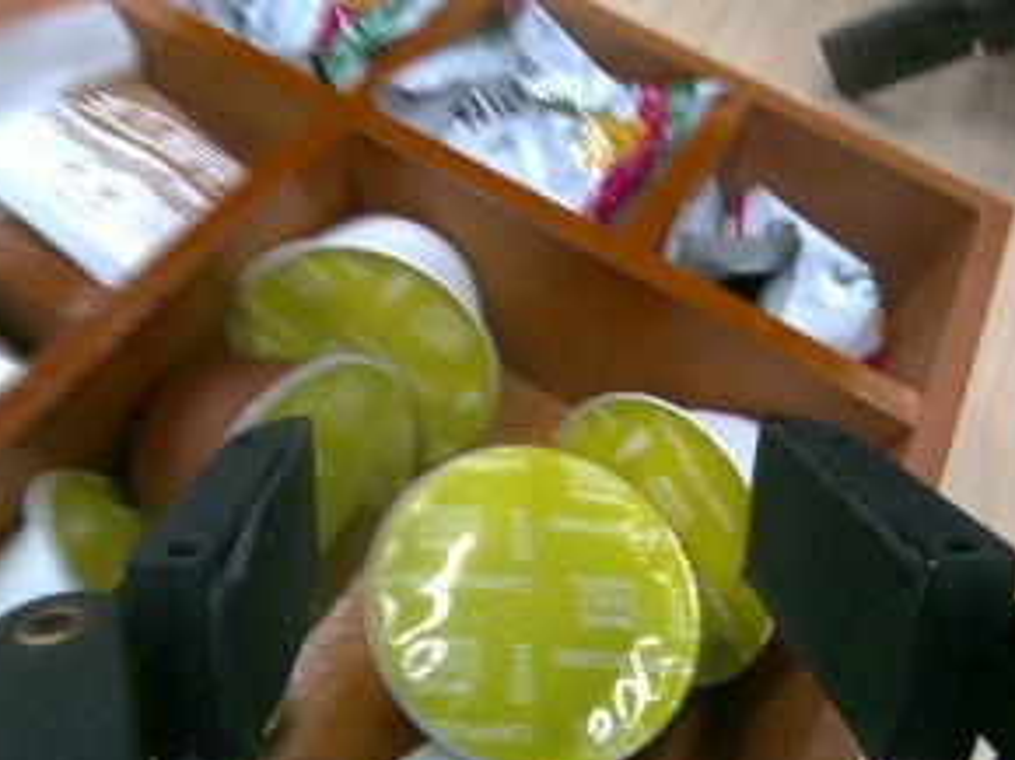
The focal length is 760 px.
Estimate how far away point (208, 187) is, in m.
0.154
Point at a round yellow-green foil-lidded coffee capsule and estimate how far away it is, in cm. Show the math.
Location: (530, 604)
Opposite edges: (365, 611), (698, 611)
Size in the image = 698 - 365 = 333 px
True size ≈ 5.1 cm
Distance from the camera = focal length × true size / size in the image = 760 × 5.1 / 333 = 11.6 cm
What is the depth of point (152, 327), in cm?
12.6
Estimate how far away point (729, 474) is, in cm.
12.4
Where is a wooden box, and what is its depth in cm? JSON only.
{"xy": [607, 323], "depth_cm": 15.1}
